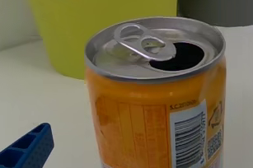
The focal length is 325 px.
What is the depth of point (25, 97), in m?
0.33
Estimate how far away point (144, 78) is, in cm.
9.9
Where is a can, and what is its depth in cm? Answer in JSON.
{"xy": [158, 148], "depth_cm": 10.9}
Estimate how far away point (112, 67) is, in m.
0.11
